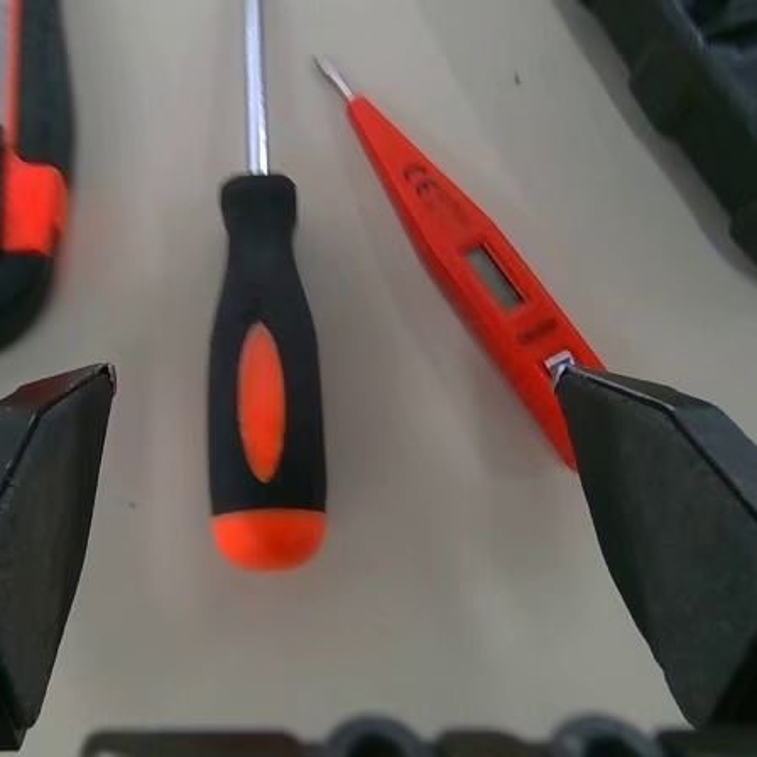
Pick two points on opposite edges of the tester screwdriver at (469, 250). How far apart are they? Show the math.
Real size ≈ 1.8 cm
Opposite edges: (433, 277), (499, 230)
Apparent size = sqrt((499 - 433)^2 + (277 - 230)^2) = 81 px
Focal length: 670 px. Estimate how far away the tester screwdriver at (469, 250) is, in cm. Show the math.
Distance from the camera = focal length * real size / apparent size = 670 * 1.8 / 81 = 14.9 cm
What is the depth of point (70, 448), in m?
0.083
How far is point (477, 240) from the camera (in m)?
0.147
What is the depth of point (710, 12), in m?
0.155
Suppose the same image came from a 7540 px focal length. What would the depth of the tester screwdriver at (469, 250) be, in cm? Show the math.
Distance from the camera = focal length * real size / apparent size = 7540 * 1.8 / 81 = 167.6 cm
